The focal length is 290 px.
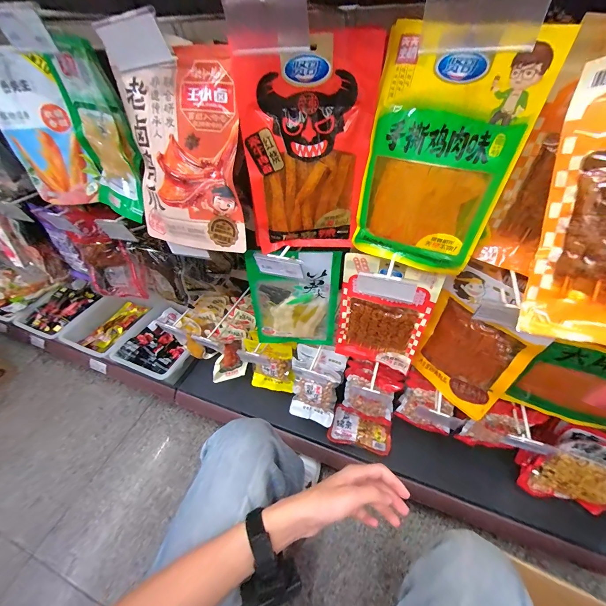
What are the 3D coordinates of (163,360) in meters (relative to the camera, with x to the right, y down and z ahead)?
(-0.496, 0.203, 1.024)

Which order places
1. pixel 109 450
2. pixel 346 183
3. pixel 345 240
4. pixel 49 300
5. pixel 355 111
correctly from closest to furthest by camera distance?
1. pixel 355 111
2. pixel 346 183
3. pixel 345 240
4. pixel 109 450
5. pixel 49 300

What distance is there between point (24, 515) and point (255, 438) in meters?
1.01

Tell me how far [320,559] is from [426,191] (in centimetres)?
89.4

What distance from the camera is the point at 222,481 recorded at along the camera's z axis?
1.310ft

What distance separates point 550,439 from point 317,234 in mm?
677

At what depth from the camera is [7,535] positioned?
0.85 meters

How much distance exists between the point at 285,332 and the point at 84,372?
111.0cm

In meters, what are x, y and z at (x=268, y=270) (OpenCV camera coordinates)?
(-0.058, -0.053, 0.481)

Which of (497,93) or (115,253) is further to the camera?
(115,253)

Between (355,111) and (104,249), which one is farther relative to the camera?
(104,249)

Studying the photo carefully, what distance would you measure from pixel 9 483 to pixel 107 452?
0.991 ft

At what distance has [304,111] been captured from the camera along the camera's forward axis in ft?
1.19

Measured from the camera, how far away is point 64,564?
2.509 feet

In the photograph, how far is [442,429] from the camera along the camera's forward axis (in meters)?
0.73

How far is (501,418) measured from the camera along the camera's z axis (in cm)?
62.3

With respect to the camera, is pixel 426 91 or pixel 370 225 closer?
pixel 426 91

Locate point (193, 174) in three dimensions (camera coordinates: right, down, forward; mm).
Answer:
(-154, -180, 405)

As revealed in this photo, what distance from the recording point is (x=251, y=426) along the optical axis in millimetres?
450

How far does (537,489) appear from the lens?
26.83 inches

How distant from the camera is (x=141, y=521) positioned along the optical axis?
827 mm

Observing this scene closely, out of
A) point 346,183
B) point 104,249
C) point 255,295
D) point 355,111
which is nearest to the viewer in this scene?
point 355,111

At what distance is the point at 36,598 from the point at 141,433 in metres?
0.42
